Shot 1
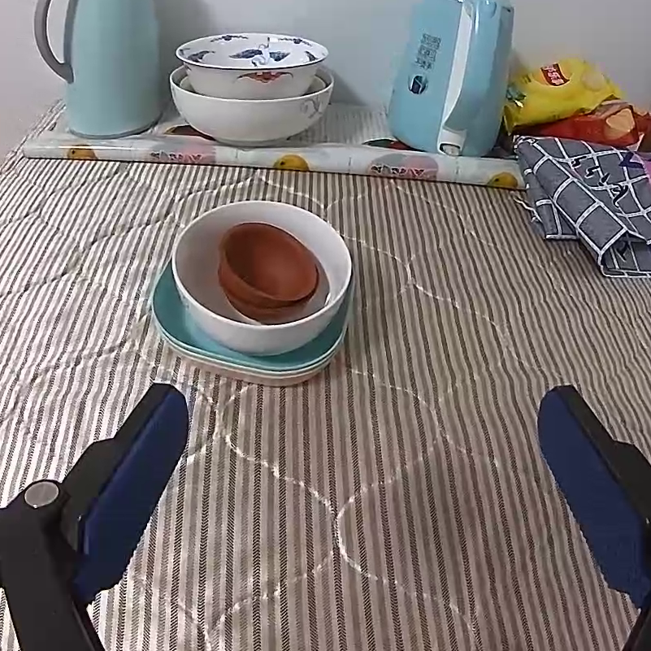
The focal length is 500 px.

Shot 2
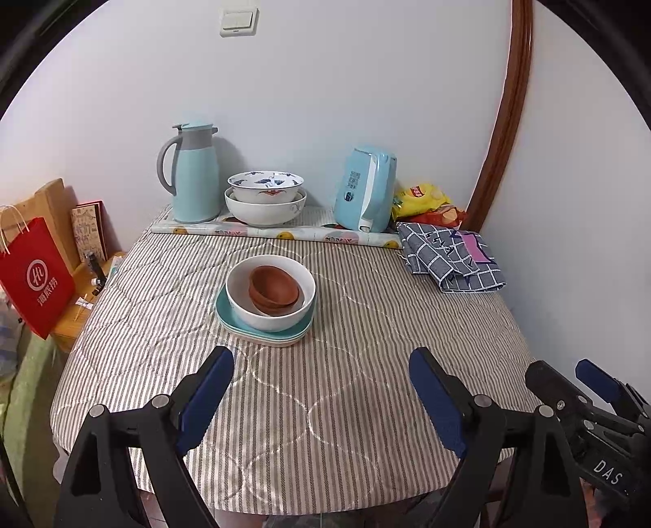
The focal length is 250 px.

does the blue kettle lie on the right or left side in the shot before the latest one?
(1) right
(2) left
(2) left

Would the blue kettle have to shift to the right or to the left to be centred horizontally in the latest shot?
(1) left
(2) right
(2) right

